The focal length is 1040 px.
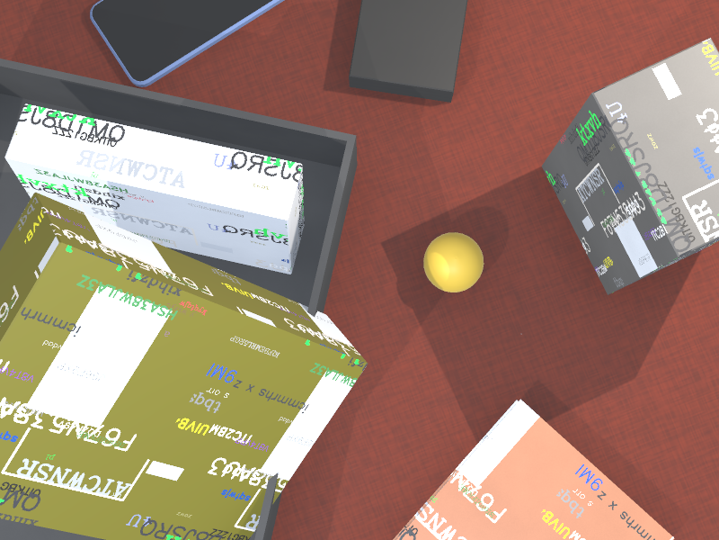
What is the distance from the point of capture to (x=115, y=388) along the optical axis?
53.5 centimetres

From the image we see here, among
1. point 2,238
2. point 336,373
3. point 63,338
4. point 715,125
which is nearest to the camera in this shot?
point 63,338

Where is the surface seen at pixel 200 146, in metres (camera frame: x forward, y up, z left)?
(0.623, 0.074, 0.095)

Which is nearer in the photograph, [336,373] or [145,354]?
[145,354]

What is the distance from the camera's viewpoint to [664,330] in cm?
70.2

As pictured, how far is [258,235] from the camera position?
643 millimetres

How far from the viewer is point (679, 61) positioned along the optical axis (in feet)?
1.842

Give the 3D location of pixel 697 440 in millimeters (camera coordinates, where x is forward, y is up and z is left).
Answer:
(691, -113, -225)

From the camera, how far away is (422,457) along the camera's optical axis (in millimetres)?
691

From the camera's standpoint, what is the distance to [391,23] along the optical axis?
71.0 cm

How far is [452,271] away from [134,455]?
23.4cm

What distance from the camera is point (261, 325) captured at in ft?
1.833

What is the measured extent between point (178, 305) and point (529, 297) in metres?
0.274

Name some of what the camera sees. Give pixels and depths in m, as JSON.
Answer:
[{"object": "box", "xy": [644, 167], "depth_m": 0.553}]

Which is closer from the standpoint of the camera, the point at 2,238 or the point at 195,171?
the point at 195,171

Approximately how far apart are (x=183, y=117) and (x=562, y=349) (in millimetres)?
295

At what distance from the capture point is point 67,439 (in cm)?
53.6

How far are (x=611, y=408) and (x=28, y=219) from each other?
395mm
